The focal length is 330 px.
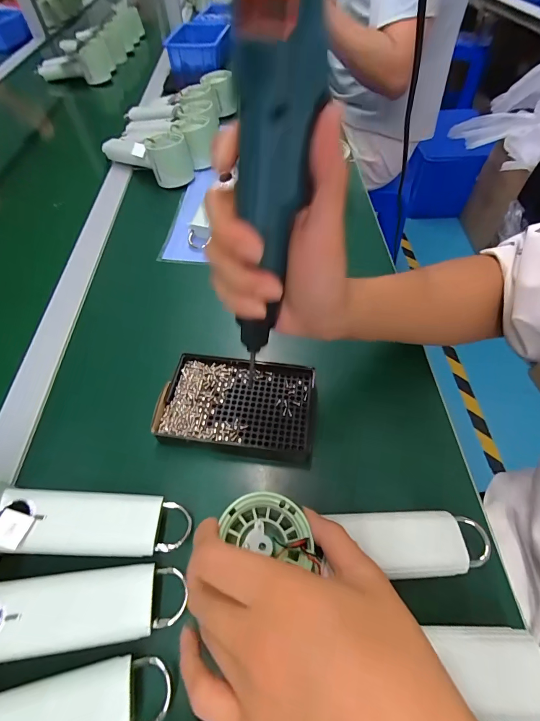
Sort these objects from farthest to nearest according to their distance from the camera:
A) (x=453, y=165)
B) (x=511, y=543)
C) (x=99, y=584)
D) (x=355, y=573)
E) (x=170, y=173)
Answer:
(x=453, y=165) → (x=170, y=173) → (x=511, y=543) → (x=99, y=584) → (x=355, y=573)

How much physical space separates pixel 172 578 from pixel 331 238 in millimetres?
256

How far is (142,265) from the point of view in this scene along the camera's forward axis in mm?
676

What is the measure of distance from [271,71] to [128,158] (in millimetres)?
523

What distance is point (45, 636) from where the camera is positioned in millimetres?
211

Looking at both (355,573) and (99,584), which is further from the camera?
(99,584)

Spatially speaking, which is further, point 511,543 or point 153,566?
point 511,543

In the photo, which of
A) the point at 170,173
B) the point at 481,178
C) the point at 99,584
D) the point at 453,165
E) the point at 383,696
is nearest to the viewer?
the point at 383,696

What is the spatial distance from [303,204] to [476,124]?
1.603 meters

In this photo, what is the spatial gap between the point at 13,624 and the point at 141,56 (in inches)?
55.64

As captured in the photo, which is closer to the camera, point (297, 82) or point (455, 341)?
point (297, 82)

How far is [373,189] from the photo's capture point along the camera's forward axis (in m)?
1.007

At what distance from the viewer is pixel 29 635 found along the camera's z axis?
0.209 m

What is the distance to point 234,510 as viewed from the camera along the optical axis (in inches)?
8.74

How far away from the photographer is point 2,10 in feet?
3.637

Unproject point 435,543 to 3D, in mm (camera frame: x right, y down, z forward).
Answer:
(119, 131, 240)

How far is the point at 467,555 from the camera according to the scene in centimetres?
23.9

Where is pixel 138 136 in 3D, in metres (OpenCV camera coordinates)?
(-0.243, -0.414, 0.615)

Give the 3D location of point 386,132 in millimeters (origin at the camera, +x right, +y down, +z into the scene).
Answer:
(299, -583, 852)

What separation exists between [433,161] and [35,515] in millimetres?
1799

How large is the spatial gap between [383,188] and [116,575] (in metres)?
1.119

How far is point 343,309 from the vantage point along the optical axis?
0.734 ft

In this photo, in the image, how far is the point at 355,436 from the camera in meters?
0.356
